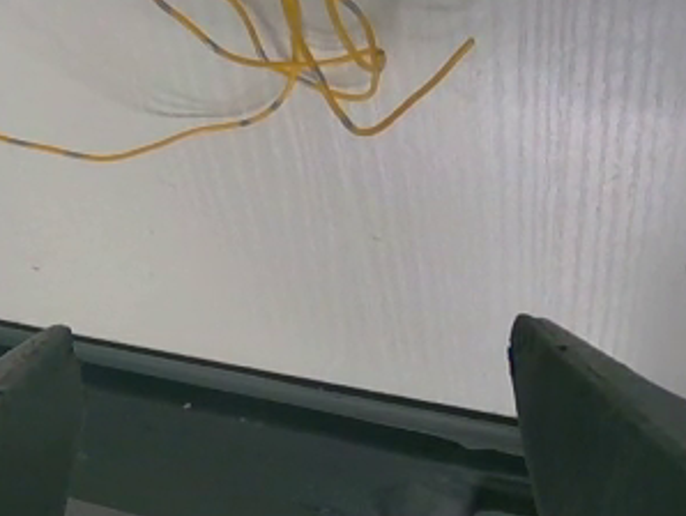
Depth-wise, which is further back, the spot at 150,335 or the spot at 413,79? The spot at 150,335.
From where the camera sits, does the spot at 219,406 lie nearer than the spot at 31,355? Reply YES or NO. NO.
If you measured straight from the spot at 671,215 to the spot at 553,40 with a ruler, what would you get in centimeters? About 5.5 cm.
